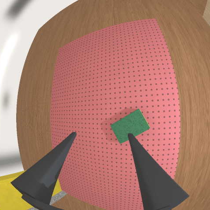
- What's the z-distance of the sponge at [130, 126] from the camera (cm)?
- 30.6 centimetres
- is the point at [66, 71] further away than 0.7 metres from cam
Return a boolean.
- false
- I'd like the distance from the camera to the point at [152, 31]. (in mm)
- 322 millimetres
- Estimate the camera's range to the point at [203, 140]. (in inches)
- 27.1 inches
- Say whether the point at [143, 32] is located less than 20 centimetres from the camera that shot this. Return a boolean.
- false
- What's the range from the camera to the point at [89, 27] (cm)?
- 160.7 centimetres
